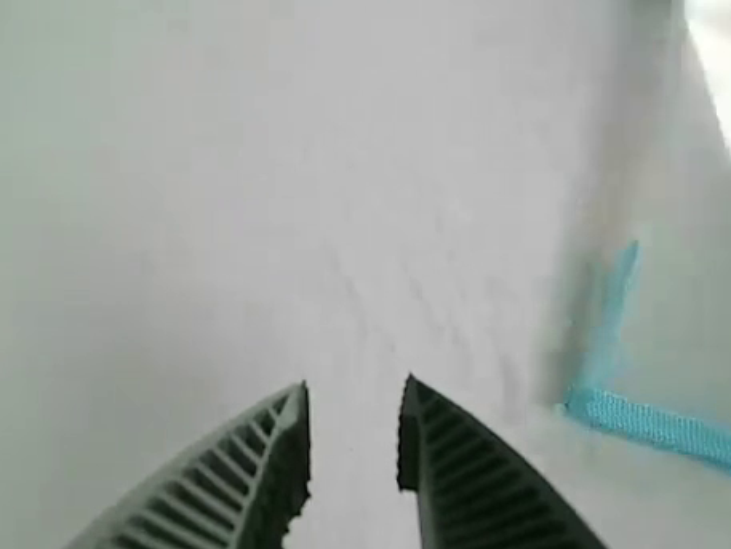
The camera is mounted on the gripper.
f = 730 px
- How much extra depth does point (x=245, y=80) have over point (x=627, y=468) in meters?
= 0.043
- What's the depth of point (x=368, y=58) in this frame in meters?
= 0.289
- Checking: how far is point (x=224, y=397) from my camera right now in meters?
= 0.273
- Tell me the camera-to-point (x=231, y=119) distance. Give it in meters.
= 0.292
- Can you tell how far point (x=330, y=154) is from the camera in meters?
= 0.284
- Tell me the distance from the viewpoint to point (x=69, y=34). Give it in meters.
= 0.309
